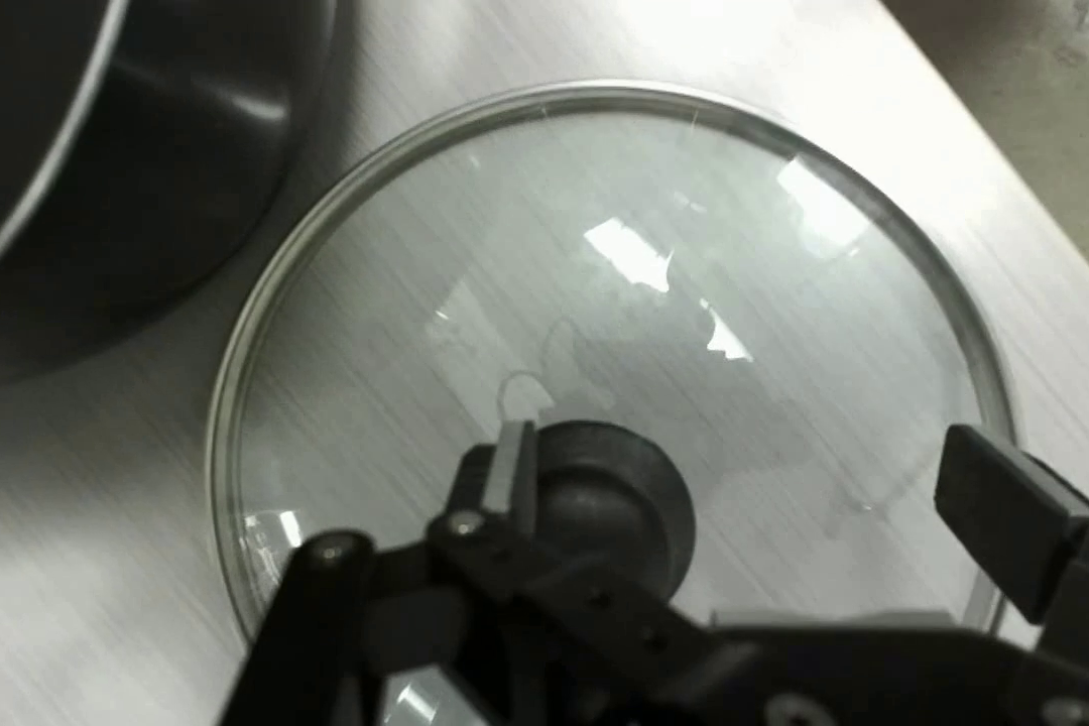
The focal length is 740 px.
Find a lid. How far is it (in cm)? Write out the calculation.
Location: (600, 255)
Edge pixels: (226, 358), (995, 353)
Apparent size = √((995 - 226)² + (358 - 353)²) = 769 px
True size ≈ 23.7 cm
Depth = focal length · true size / apparent size = 740 · 23.7 / 769 = 22.8 cm
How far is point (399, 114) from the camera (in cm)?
22.7
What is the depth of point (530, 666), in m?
0.097
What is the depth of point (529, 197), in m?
0.224
